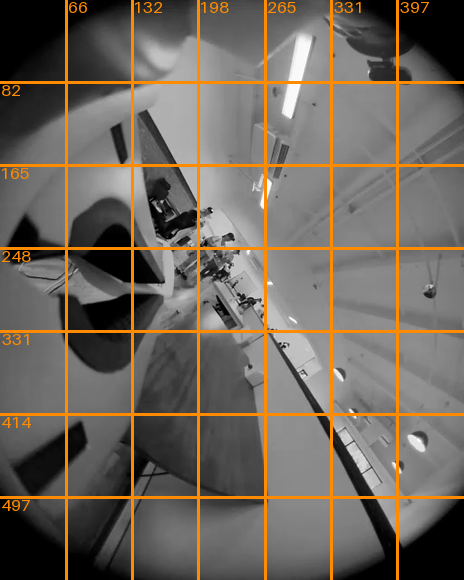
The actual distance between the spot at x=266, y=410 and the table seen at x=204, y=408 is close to 0.4 m.
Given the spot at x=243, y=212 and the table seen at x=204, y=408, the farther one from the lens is the spot at x=243, y=212.
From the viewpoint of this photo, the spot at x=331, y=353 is 4.1 m away.
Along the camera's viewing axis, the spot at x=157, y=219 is 2.3 m out.
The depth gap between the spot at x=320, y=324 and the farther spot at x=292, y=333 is 0.9 m.
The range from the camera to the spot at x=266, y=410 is 0.5 m.
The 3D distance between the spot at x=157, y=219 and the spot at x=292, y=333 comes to 5.8 m.
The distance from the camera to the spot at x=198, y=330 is 0.6 m.
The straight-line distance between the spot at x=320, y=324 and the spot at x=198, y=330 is 5.0 m.
